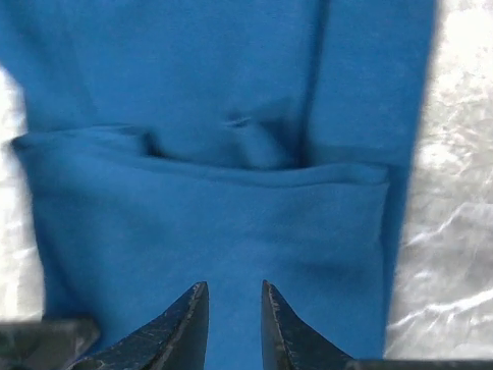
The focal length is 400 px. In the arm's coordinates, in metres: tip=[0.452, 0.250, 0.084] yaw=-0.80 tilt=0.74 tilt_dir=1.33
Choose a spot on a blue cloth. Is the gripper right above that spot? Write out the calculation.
Blue cloth: pixel (222, 143)
Going straight down, the gripper lands at: (284, 254)
Offset right in the picture ~ -0.034 m
Offset up in the picture ~ 0.053 m
Picture right, in the arm's axes = (cos(yaw), sin(yaw)) = (cos(-0.80), sin(-0.80)) = (0.697, -0.717)
Picture up, in the arm's axes = (-sin(yaw), cos(yaw)) = (0.717, 0.697)
Move = offset right * picture right + offset up * picture up = -0.034 * (0.697, -0.717) + 0.053 * (0.717, 0.697) = (0.014, 0.061) m
Goal = tip + move = (0.452, 0.250) + (0.014, 0.061) = (0.466, 0.311) m
Distance to move = sqrt(0.014**2 + 0.061**2) = 0.063 m
Lined up (within 0.02 m)? 0.063 >= 0.02, so no
